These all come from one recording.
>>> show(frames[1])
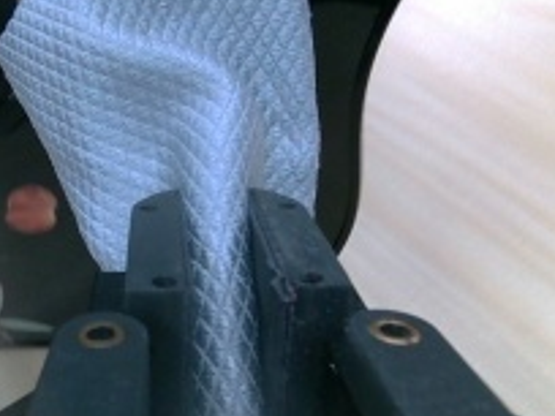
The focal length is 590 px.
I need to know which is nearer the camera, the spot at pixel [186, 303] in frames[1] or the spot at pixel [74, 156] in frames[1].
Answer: the spot at pixel [186, 303] in frames[1]
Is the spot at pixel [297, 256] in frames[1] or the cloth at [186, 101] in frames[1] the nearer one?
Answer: the spot at pixel [297, 256] in frames[1]
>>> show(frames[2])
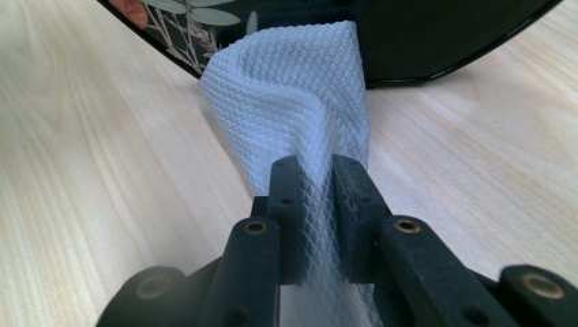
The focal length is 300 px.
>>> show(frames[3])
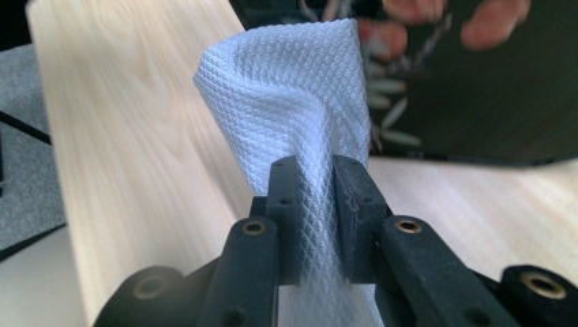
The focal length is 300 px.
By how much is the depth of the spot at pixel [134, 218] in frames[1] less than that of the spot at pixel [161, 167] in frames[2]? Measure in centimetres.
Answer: 4.8 centimetres
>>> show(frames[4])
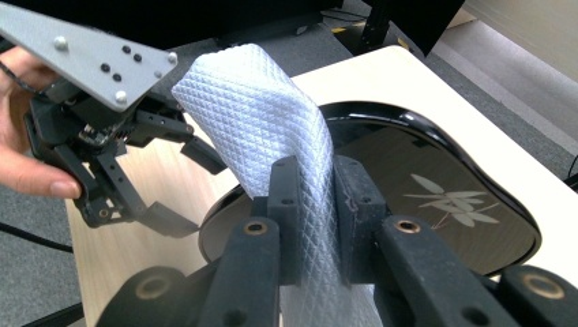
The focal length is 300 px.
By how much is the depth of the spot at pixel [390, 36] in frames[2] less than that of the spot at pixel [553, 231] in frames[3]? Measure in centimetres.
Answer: 2.8 centimetres
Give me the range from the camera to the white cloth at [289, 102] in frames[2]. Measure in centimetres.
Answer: 9.9 centimetres
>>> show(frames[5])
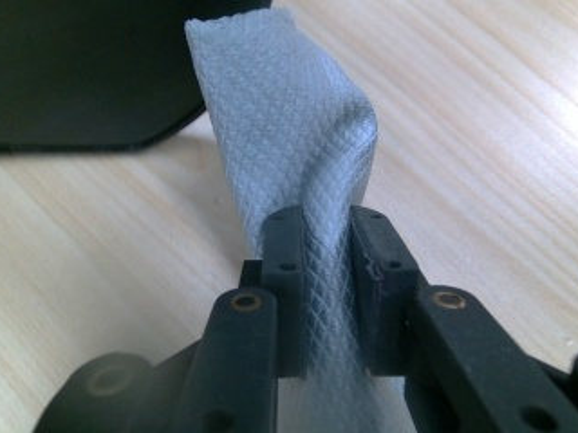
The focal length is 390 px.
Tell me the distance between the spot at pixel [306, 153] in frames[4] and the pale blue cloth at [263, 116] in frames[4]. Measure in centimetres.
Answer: 2.1 centimetres
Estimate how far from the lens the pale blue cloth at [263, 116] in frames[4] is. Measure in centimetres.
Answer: 10.5 centimetres
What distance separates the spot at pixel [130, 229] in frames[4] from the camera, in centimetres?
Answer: 33.9 centimetres
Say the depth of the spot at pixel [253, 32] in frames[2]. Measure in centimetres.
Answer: 9.8 centimetres
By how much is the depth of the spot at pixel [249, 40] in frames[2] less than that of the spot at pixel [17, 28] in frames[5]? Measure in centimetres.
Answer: 4.9 centimetres
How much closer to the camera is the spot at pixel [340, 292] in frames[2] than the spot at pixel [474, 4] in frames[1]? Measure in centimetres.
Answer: 28.3 centimetres
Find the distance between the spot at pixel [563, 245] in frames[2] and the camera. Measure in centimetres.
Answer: 10.4 centimetres
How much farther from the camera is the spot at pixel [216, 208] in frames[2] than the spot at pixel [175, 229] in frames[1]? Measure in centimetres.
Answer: 3.9 centimetres
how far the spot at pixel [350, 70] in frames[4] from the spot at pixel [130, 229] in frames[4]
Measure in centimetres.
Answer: 41.8 centimetres
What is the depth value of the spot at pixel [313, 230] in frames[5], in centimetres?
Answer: 9.8 centimetres
